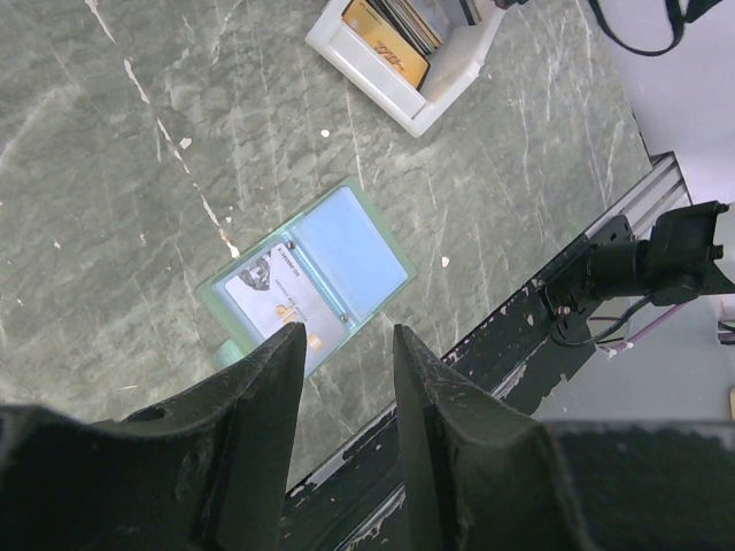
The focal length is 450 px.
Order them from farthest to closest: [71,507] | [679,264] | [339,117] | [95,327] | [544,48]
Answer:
[544,48] → [679,264] → [339,117] → [95,327] → [71,507]

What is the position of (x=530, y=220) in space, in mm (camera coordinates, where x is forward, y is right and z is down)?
(497, 181, -64)

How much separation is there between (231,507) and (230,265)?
10.05 inches

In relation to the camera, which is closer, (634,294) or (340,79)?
(340,79)

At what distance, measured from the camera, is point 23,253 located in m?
0.260

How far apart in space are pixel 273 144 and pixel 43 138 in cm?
14.8

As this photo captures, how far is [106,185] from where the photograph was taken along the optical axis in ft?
0.936

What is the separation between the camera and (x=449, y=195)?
437 mm

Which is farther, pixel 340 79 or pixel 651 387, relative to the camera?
pixel 651 387

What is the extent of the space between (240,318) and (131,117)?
0.500ft

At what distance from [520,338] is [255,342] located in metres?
0.284

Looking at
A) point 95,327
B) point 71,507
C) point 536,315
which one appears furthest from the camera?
point 536,315

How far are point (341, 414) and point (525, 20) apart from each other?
1.612 feet

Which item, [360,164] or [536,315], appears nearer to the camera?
[360,164]

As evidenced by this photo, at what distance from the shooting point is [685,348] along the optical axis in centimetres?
65.3

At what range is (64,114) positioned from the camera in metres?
0.277

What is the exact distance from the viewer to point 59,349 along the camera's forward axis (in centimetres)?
26.5

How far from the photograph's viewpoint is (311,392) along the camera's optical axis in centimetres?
34.6

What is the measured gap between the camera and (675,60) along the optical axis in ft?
2.028

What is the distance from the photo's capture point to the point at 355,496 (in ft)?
1.168

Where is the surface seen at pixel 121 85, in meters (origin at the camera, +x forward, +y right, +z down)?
(0.295, -0.162, -0.128)

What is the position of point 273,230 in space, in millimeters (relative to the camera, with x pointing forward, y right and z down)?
(342, -70, -37)

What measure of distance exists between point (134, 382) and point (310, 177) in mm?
196
